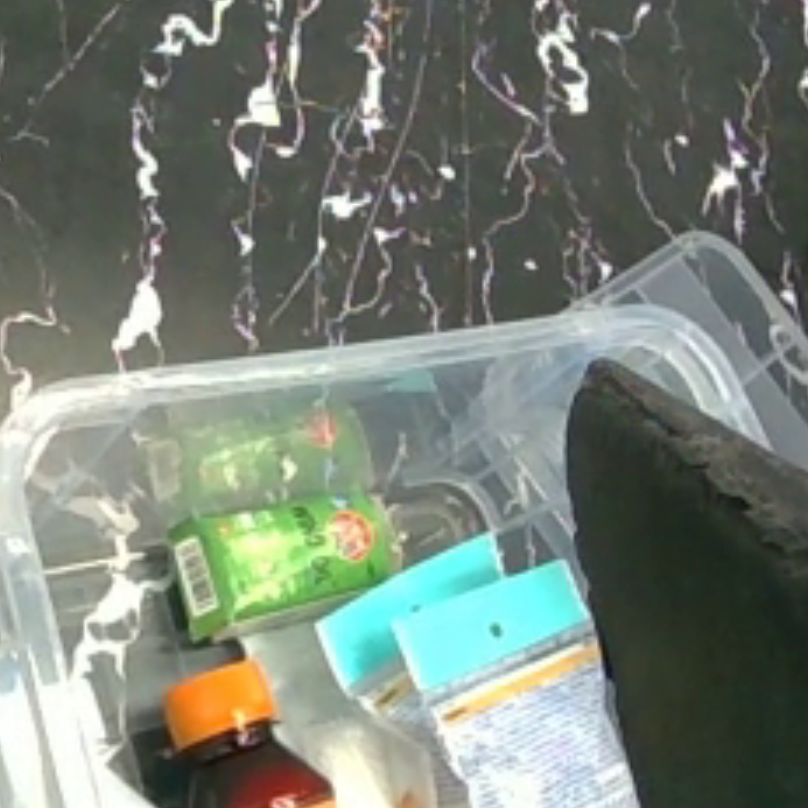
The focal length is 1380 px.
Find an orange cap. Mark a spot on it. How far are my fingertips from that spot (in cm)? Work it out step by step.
Where the fingertips would meet: at (209, 394), depth ≈ 14.9 cm
Orange cap: at (232, 697), depth ≈ 36.5 cm
Ahead = object depth - fingertip depth = 36.5 - 14.9 = 21.6 cm
Right of the fingertips ≈ 0.4 cm
Down from the fingertips ≈ 10.8 cm
Total distance = sqrt(ahead^2 + right^2 + down^2) = sqrt(21.6^2 + 0.4^2 + 10.8^2) = 24.2 cm
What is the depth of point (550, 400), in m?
0.399
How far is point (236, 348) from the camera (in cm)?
46.3
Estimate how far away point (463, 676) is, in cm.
37.6
